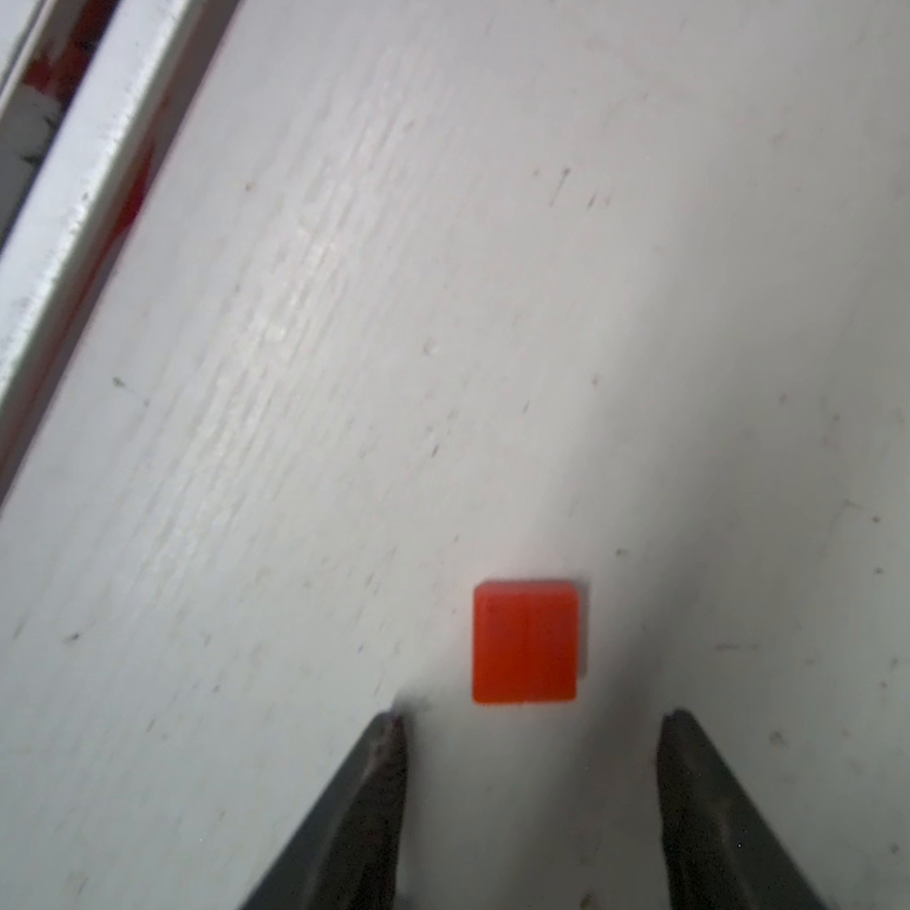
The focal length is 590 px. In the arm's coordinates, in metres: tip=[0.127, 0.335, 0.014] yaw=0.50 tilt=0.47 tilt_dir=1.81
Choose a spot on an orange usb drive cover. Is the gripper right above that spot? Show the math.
Orange usb drive cover: pixel (523, 642)
Where the gripper would land: (533, 726)
Offset right in the image ~ -0.002 m
Offset up in the image ~ 0.015 m
Image right, in the arm's axes = (cos(yaw), sin(yaw)) = (cos(0.50), sin(0.50)) = (0.878, 0.479)
Image up, in the arm's axes = (-sin(yaw), cos(yaw)) = (-0.479, 0.878)
Move = offset right * image right + offset up * image up = -0.002 * (0.878, 0.479) + 0.015 * (-0.479, 0.878) = (-0.009, 0.012) m
Goal = tip + move = (0.127, 0.335) + (-0.009, 0.012) = (0.118, 0.347) m
Distance to move = sqrt((-0.009)**2 + 0.012**2) = 0.015 m
Lined up (within 0.02 m)? 0.015 < 0.02, so yes
